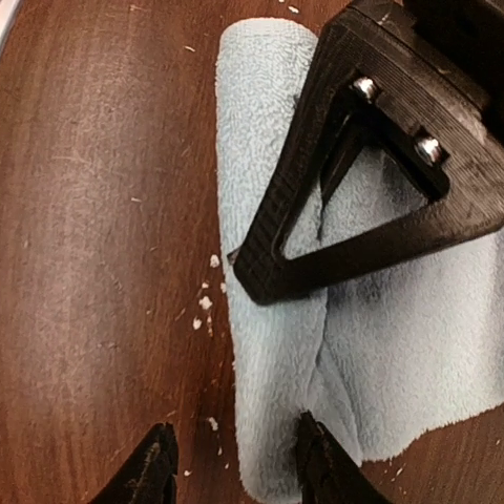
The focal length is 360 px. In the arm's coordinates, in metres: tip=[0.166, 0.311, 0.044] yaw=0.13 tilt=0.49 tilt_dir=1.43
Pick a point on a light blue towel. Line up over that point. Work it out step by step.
Light blue towel: at (394, 354)
Going straight down, the gripper lands at: (234, 426)
Offset right in the image ≈ 0.062 m
Offset up in the image ≈ 0.015 m
Image right, in the arm's axes = (cos(yaw), sin(yaw)) = (cos(0.13), sin(0.13)) = (0.992, 0.130)
Image up, in the arm's axes = (-sin(yaw), cos(yaw)) = (-0.130, 0.992)
Move = offset right · image right + offset up · image up = 0.062 · (0.992, 0.130) + 0.015 · (-0.130, 0.992) = (0.060, 0.023) m
Target = tip + move = (0.166, 0.311) + (0.060, 0.023) = (0.226, 0.334) m
Length of the move = √(0.060² + 0.023²) = 0.064 m
Lined up before the move (within 0.02 m)? 0.064 ≥ 0.02, so no
